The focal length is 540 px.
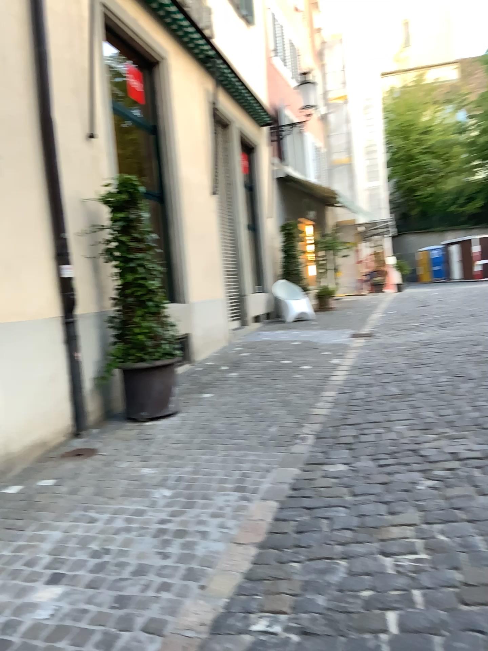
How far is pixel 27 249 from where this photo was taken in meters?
3.98

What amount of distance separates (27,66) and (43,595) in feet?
12.0

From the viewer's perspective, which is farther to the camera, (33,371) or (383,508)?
(33,371)

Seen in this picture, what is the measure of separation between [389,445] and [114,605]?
6.92 ft

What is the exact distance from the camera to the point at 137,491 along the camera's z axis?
3.33 metres

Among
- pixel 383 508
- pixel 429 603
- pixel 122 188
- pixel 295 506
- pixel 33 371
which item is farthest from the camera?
pixel 122 188

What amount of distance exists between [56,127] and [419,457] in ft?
11.8

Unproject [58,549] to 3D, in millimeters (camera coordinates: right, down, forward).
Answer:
(-927, 1161, 2729)

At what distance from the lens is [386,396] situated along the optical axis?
478 centimetres

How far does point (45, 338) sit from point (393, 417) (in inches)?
107

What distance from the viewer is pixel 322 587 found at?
7.21 feet

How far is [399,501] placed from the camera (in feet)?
9.32

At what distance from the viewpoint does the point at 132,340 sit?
482 cm

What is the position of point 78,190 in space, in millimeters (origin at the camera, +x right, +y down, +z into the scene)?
(-1416, -1101, 4684)

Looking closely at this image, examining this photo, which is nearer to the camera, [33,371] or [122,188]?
[33,371]

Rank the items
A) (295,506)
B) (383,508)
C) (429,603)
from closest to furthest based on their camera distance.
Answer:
(429,603) → (383,508) → (295,506)

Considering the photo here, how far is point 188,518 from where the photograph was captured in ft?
9.57

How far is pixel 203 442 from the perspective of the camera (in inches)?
161

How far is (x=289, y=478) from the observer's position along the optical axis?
334cm

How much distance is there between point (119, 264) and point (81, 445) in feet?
5.24

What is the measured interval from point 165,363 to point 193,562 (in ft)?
7.92

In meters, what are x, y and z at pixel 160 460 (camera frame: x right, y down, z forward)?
(-0.58, 0.99, 3.81)
